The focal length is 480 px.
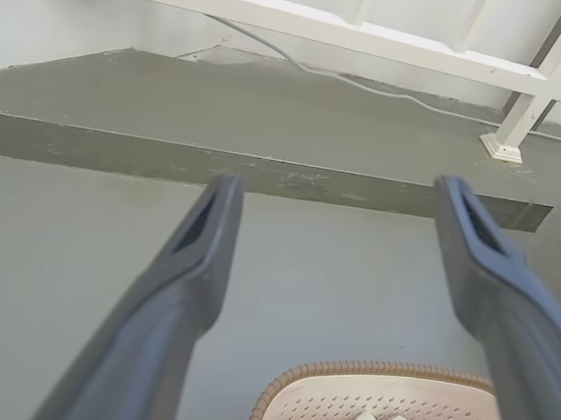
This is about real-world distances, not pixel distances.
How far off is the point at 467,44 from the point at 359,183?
0.286 m

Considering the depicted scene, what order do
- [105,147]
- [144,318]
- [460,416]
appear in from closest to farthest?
[144,318] → [460,416] → [105,147]

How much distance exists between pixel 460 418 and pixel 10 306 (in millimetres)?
479

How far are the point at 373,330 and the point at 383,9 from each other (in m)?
0.573

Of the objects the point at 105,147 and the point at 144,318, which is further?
the point at 105,147

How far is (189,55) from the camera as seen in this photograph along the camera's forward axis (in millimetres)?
889

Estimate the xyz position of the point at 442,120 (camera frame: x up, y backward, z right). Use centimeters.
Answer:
(18.2, -94.4, 32.8)

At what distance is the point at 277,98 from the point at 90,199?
34.8 cm

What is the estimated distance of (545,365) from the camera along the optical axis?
0.213ft

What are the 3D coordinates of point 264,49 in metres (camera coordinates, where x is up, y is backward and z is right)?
(0.314, -0.921, -0.031)

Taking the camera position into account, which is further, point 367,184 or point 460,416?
point 367,184

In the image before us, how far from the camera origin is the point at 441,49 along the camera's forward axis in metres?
0.737

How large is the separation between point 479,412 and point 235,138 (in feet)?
1.561

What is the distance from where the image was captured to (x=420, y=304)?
2.246 ft

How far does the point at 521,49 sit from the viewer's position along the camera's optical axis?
0.937m

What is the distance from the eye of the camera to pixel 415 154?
82.4 centimetres

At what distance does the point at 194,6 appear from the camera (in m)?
0.664

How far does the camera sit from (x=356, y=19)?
2.275 feet

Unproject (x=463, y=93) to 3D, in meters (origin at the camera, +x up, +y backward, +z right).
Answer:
(0.250, -0.992, 0.392)

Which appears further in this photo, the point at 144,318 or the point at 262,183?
the point at 262,183

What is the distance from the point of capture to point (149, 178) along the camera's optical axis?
0.716 metres

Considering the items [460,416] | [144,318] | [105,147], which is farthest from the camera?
[105,147]

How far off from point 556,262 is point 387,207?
275 mm
